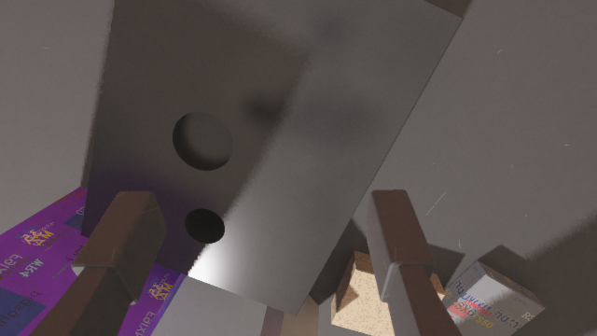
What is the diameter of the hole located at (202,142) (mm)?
32
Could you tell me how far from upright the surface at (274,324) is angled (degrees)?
0
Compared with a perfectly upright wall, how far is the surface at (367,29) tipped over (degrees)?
90
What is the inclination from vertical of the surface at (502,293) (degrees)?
90
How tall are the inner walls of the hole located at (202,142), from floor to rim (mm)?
8
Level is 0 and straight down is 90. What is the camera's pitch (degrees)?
67
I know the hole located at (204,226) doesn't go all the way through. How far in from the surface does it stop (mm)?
24
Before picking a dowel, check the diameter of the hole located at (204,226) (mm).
24
